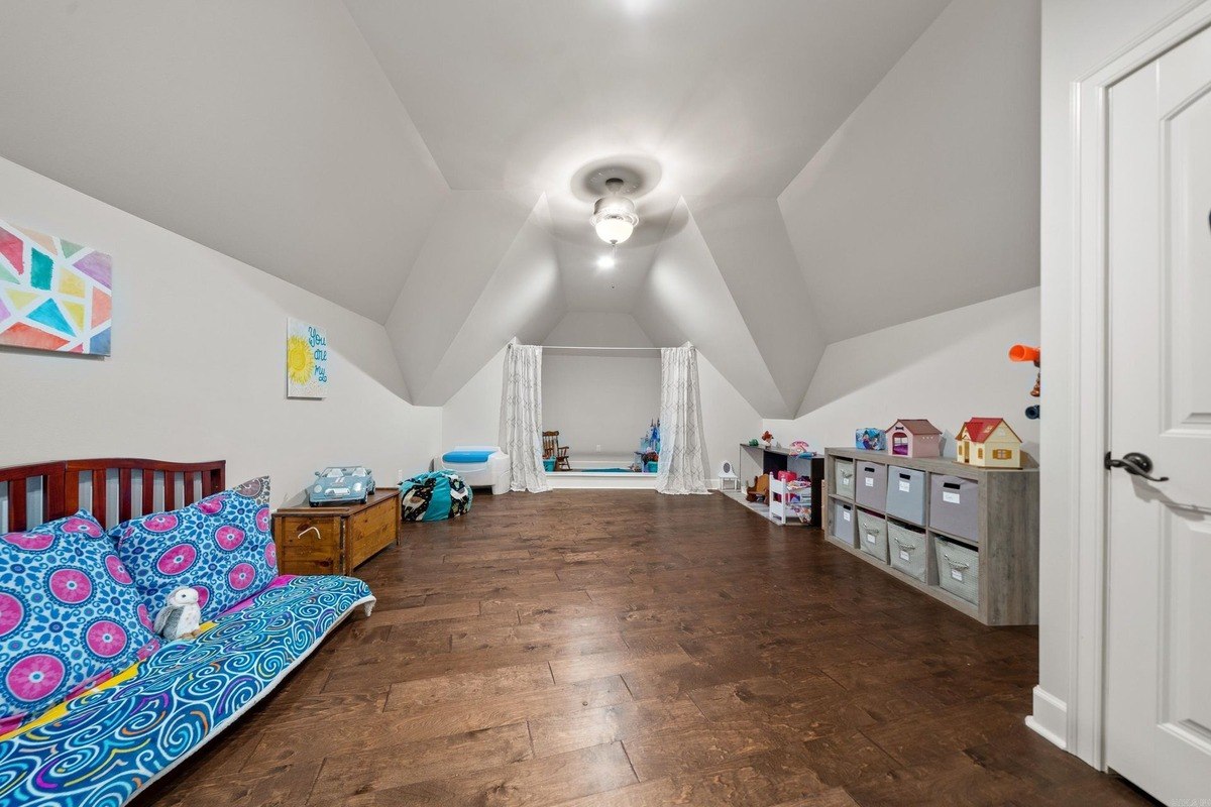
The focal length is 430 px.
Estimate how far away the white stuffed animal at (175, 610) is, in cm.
162.1
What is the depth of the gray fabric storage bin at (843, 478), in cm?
341.6
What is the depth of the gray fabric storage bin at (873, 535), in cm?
303.9
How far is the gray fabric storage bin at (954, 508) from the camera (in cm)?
241.4
